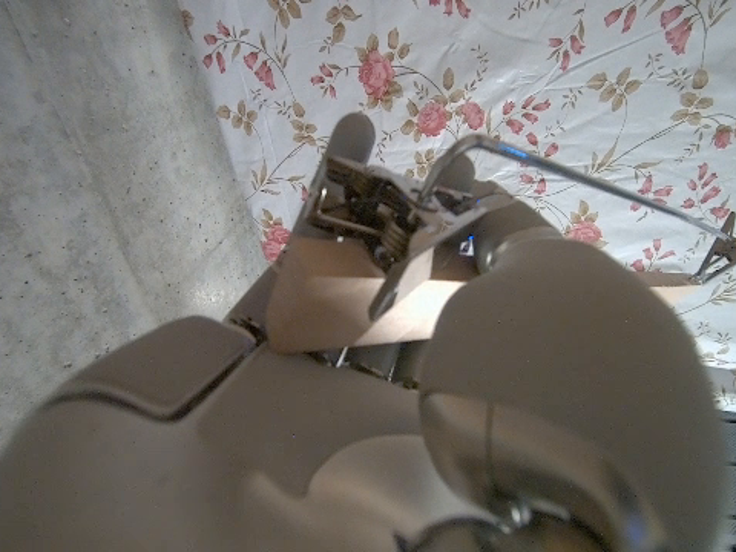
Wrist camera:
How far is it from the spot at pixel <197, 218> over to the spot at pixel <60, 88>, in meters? 0.298 m
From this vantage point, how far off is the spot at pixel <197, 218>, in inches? 28.3 in
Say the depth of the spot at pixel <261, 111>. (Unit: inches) 23.6 in
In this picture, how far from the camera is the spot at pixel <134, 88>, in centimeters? 55.6 cm
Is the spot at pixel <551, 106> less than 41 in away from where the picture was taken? yes
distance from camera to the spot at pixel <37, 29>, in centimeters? 41.7 cm
